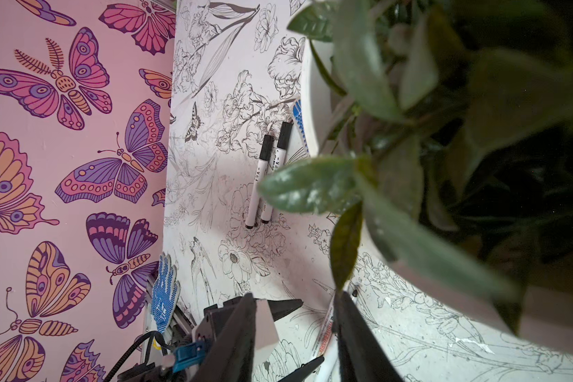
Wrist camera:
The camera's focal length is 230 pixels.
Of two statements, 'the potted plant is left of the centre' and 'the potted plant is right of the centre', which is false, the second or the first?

the first

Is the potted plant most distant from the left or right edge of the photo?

left

